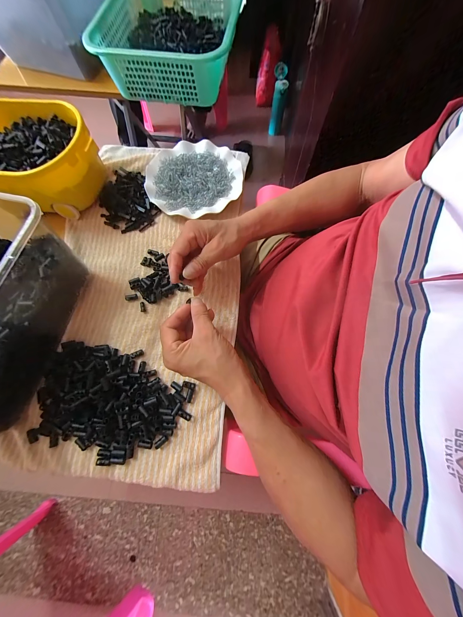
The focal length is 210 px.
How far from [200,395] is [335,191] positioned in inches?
14.85

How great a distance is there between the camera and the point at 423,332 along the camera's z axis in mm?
167

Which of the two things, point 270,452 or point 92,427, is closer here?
point 270,452

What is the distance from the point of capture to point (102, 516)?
687 mm

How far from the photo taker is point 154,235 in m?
0.40

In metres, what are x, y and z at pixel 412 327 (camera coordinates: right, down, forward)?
(0.151, 0.016, 0.176)

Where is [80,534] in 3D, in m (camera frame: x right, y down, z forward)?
(-0.478, 0.716, 0.671)

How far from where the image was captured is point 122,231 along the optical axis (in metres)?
0.39

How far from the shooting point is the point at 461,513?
0.14 metres

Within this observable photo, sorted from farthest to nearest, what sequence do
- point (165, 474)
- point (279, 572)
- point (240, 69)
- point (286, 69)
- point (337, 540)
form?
1. point (240, 69)
2. point (286, 69)
3. point (279, 572)
4. point (165, 474)
5. point (337, 540)

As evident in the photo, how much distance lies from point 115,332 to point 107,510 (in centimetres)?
74.1

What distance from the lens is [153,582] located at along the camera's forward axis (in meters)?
0.63

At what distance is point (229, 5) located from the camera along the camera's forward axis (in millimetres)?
574

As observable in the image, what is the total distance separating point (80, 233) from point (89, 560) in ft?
3.18

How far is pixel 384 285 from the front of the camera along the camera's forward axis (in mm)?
203

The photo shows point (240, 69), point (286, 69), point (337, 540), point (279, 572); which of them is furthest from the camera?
point (240, 69)

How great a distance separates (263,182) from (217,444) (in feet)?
3.84

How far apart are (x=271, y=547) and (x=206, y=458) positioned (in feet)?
2.15

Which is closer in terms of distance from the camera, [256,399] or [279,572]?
[256,399]

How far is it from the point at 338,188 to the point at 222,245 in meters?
0.21

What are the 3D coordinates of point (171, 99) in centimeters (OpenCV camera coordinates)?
(-14.1, -49.2, 49.8)

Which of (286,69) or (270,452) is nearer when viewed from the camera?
(270,452)

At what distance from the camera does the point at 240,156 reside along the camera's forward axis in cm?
45.3
